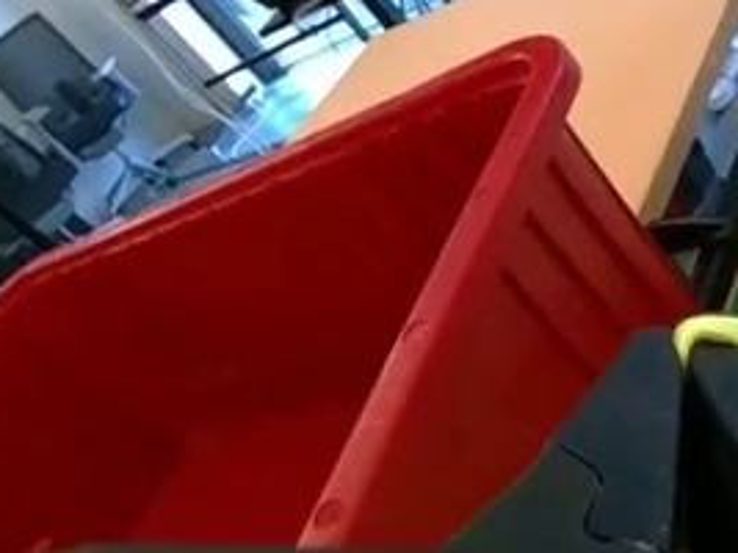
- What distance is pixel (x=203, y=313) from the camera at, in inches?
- about 26.7 inches
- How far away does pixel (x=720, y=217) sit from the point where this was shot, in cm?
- about 56.6 centimetres
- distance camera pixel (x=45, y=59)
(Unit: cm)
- about 451.0 centimetres
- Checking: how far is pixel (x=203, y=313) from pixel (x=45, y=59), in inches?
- about 165.1 inches
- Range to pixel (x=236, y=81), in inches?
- about 166.9 inches
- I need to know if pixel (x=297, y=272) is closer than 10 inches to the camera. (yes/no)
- no
